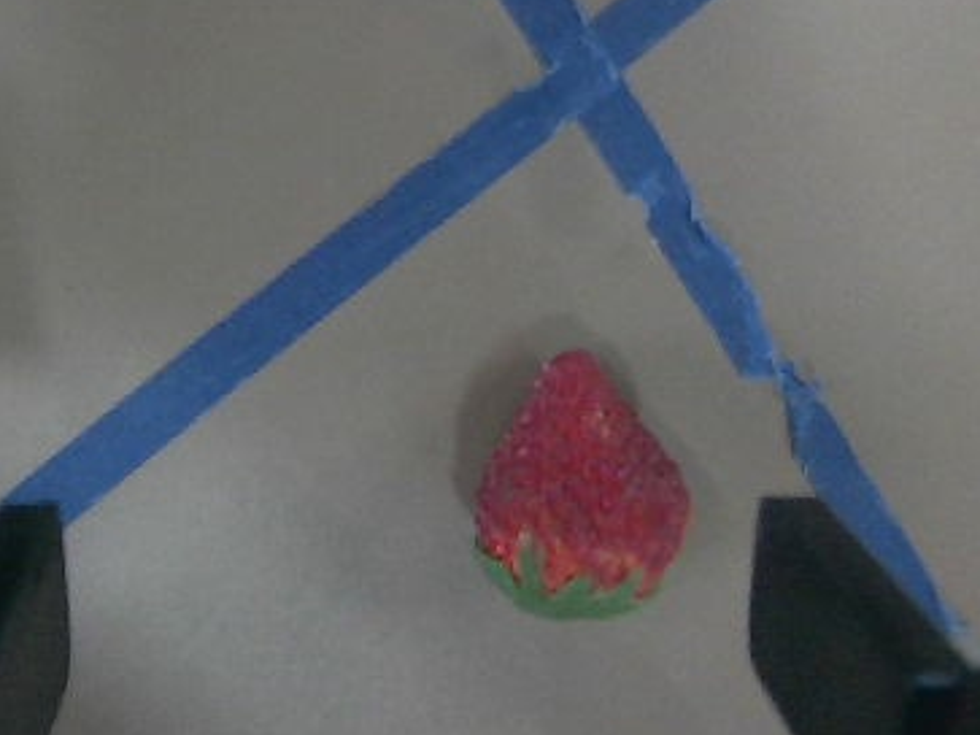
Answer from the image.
Q1. Can you estimate how wide the strawberry at (581, 498) actually is?
A1. 2.9 cm

